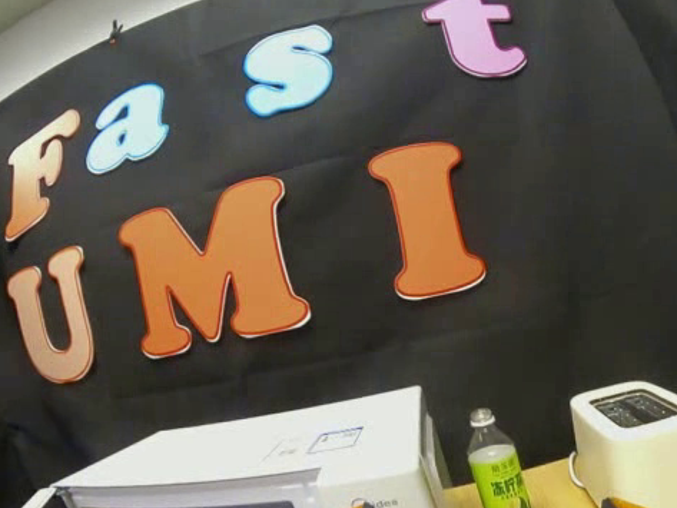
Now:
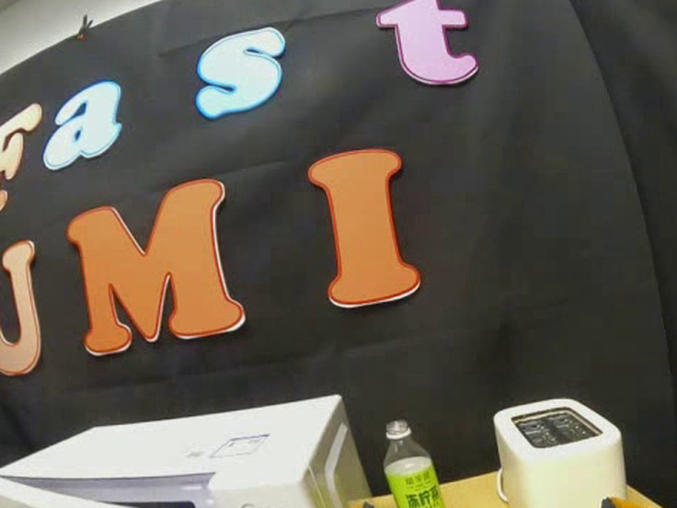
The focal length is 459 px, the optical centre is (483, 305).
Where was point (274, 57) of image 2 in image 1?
[322, 54]
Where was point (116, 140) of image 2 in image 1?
[164, 142]
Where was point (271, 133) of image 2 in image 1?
[326, 129]
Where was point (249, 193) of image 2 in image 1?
[309, 190]
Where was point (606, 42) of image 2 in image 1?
[646, 31]
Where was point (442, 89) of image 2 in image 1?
[494, 81]
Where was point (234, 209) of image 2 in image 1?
[294, 206]
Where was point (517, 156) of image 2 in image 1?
[573, 146]
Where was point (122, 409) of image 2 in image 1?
[184, 412]
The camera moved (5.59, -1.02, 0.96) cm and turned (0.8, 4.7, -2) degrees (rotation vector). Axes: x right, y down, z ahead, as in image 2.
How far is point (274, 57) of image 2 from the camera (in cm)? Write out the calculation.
Same point in image 1: (322, 54)
Lens distortion: too large to triangulate
Estimated depth: about 77.3 cm
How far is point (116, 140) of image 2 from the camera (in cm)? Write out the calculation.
Same point in image 1: (164, 142)
Lens distortion: too large to triangulate
Estimated depth: about 68.1 cm
